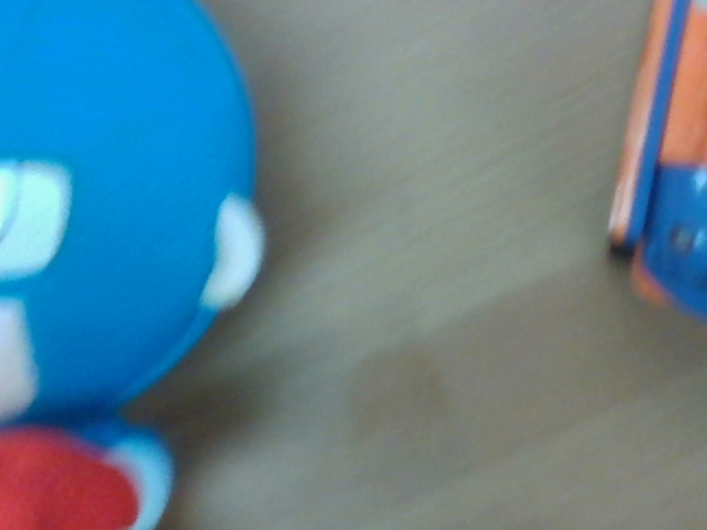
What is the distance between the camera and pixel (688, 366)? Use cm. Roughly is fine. 29 cm
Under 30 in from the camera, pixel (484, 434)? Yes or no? yes
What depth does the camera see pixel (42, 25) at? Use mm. 251 mm
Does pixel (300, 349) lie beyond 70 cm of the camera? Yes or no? no
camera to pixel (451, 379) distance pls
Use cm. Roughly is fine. 30 cm
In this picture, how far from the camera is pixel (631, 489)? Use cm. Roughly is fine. 29 cm
